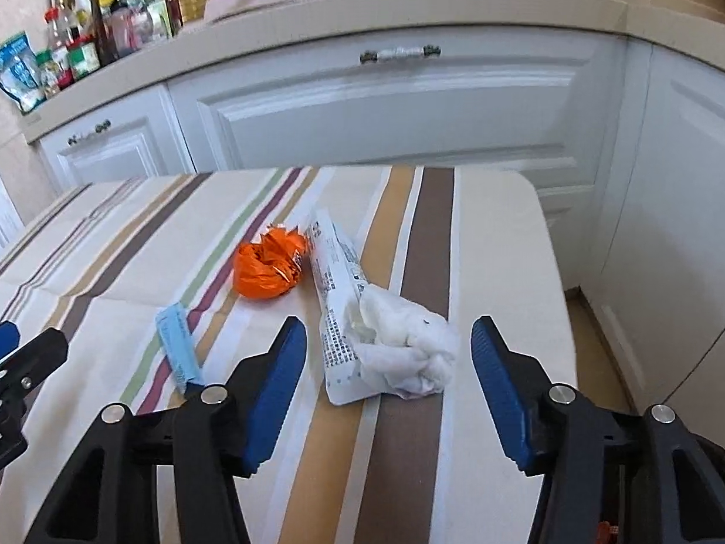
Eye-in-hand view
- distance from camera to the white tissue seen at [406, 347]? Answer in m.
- roughly 0.15 m
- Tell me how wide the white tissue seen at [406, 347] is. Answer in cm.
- roughly 5 cm
